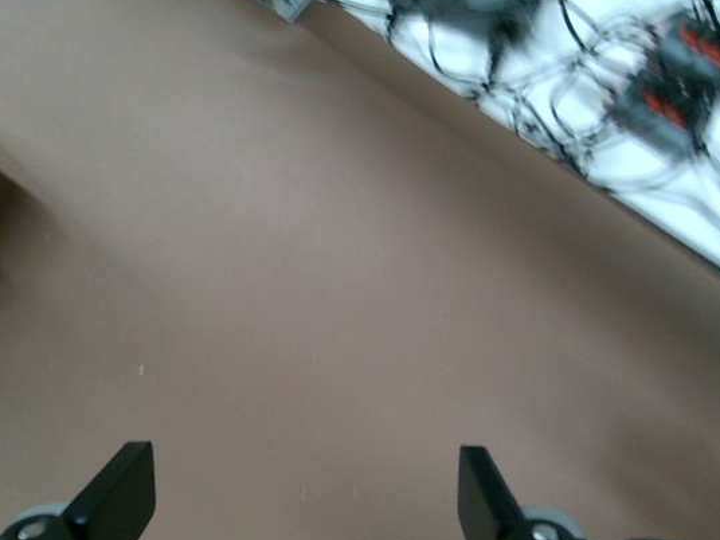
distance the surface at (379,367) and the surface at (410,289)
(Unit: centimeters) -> 9.0 cm
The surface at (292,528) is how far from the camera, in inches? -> 21.5 in
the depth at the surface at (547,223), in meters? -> 0.568 m
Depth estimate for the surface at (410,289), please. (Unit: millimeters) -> 565 mm
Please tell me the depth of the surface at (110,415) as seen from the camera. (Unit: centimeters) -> 56.3 cm
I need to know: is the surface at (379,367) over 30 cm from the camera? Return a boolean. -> True
